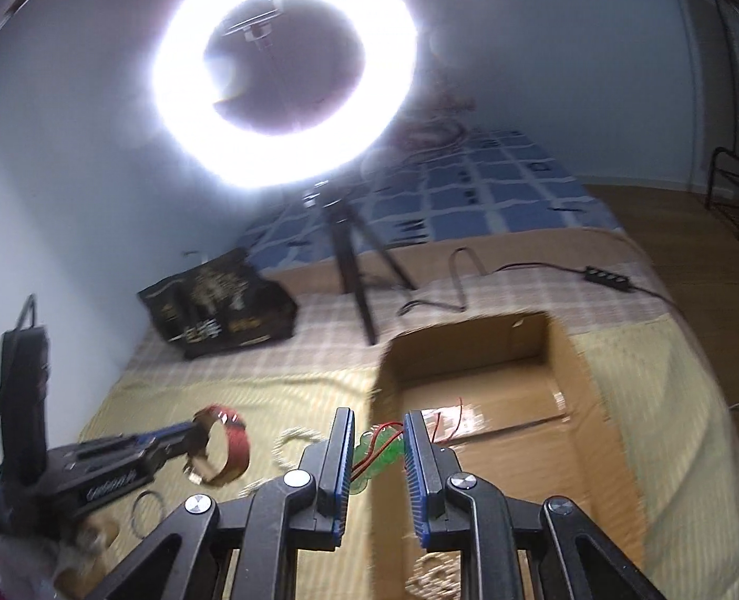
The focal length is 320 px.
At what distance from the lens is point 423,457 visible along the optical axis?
8.7 cm

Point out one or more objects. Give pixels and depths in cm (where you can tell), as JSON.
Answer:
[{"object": "open cardboard box", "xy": [477, 347], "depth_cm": 30.2}, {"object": "pearl strand", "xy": [435, 583]}, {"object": "thin metal bangle", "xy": [149, 509]}]

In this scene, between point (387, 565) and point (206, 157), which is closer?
point (387, 565)

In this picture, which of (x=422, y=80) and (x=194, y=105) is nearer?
(x=194, y=105)

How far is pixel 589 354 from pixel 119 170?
941 mm

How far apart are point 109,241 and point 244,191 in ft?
1.861

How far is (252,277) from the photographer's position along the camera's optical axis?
40.5 cm

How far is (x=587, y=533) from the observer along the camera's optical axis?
1.88 inches

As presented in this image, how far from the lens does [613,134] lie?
1.130 metres

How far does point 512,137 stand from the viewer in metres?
1.115

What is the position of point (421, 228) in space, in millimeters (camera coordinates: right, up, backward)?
(104, 145, -637)

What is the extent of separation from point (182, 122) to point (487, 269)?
0.438 m

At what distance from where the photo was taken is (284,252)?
0.726 metres

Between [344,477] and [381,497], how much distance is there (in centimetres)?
15.3

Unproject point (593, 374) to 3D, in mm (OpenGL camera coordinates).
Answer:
(225, -69, -262)

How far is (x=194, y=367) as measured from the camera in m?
0.467

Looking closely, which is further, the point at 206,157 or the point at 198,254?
the point at 198,254

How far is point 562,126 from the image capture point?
3.925ft
